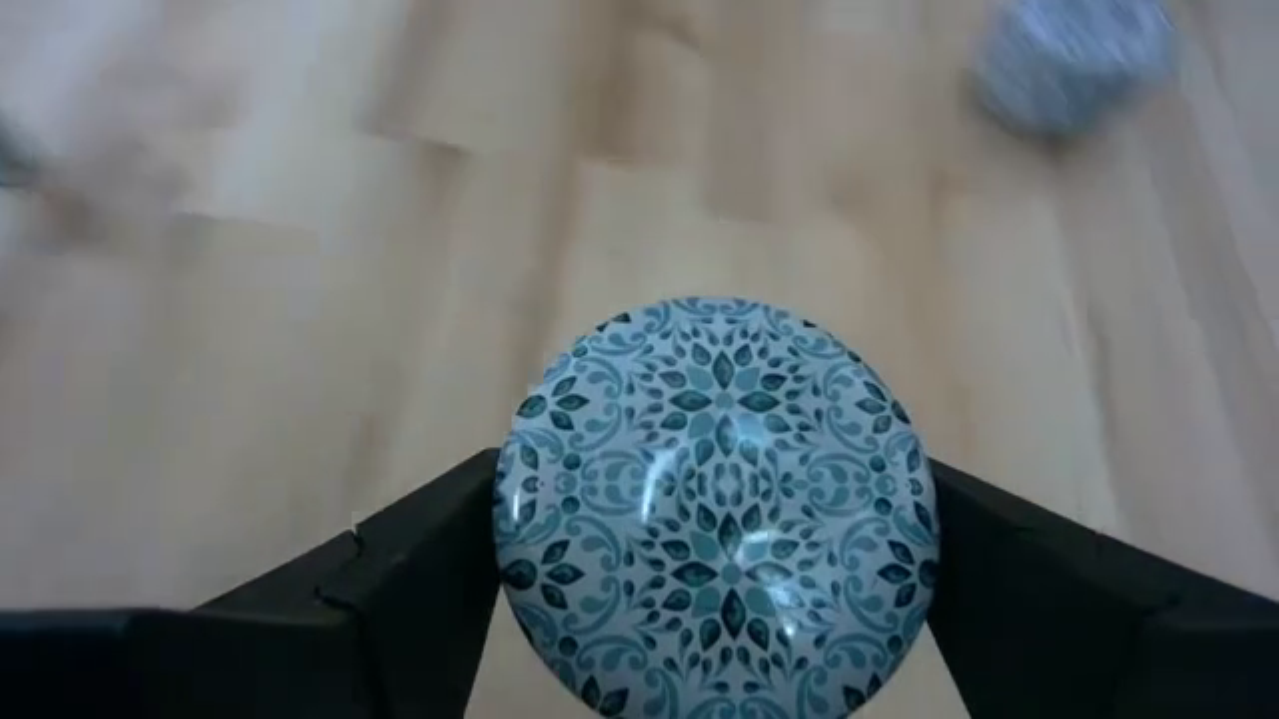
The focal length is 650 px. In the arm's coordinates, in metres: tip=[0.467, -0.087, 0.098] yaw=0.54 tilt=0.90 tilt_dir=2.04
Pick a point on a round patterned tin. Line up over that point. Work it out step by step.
Round patterned tin: pixel (712, 502)
Going straight down, the gripper lands at: (705, 479)
Offset right in the picture ~ -0.003 m
Offset up in the picture ~ -0.013 m
Picture right, in the arm's axes = (cos(yaw), sin(yaw)) = (cos(0.54), sin(0.54)) = (0.858, 0.514)
Picture up, in the arm's axes = (-sin(yaw), cos(yaw)) = (-0.514, 0.858)
Move = offset right * picture right + offset up * picture up = -0.003 * (0.858, 0.514) + (-0.013) * (-0.514, 0.858) = (0.004, -0.013) m
Target = tip + move = (0.467, -0.087) + (0.004, -0.013) = (0.471, -0.100) m
Length of the move = sqrt(0.004**2 + (-0.013)**2) = 0.014 m
Lined up to begin with (within 0.02 m)? 0.014 < 0.02, so yes
